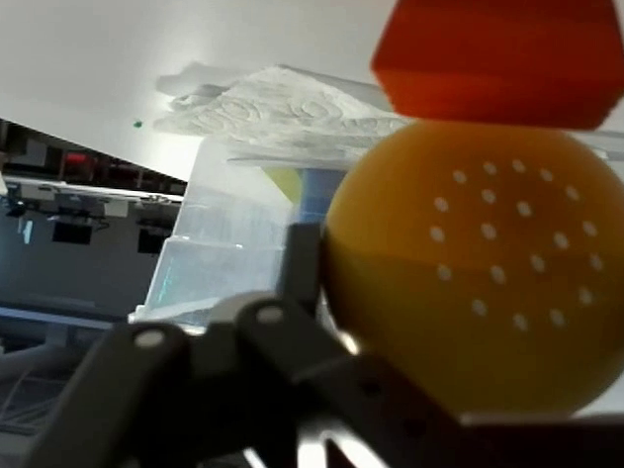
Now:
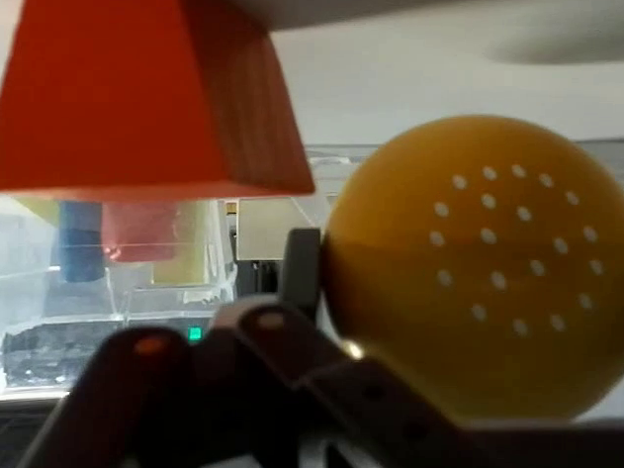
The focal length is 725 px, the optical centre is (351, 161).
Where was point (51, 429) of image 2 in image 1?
on the gripper
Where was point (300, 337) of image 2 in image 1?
on the gripper
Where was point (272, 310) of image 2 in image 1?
on the gripper
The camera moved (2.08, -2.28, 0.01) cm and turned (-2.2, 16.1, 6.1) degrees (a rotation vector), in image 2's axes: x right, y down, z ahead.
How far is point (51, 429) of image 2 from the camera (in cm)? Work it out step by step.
In image 1: it moves with the camera, so can't triangulate
Estimated depth ~ 9.2 cm
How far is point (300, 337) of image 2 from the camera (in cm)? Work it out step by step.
In image 1: it moves with the camera, so can't triangulate
Estimated depth ~ 11.1 cm
